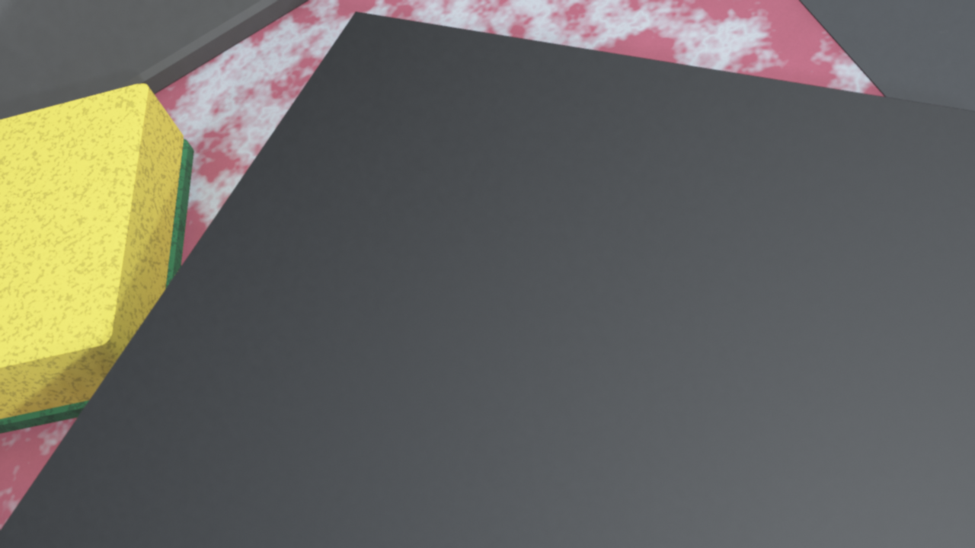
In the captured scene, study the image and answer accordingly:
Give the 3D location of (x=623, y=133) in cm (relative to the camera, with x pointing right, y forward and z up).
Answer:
(3.1, 28.4, 3.2)

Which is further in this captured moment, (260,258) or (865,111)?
(260,258)

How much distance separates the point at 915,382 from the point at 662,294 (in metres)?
0.053

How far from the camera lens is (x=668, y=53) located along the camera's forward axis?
1.178 feet

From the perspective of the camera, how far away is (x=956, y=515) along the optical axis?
8.42 inches

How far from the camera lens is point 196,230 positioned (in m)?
0.372

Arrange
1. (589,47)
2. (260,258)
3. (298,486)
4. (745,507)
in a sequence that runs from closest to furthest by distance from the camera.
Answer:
(745,507)
(298,486)
(260,258)
(589,47)

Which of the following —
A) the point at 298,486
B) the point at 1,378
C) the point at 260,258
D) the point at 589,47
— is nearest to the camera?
the point at 298,486

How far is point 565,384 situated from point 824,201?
6.6 cm

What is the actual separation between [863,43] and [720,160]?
0.304ft

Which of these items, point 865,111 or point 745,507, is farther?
point 865,111

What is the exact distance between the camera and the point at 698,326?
250 mm

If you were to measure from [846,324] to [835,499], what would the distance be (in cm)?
3.7

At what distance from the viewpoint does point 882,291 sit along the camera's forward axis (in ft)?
0.796

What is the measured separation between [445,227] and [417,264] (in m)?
0.011

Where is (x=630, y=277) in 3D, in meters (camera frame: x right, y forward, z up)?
(0.030, 0.261, -0.001)

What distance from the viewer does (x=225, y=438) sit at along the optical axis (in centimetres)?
26.7

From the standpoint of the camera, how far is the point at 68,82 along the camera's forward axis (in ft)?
1.360

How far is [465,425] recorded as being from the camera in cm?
25.2

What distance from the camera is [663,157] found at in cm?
27.7

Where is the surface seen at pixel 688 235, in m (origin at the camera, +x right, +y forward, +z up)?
(0.042, 0.263, 0.008)
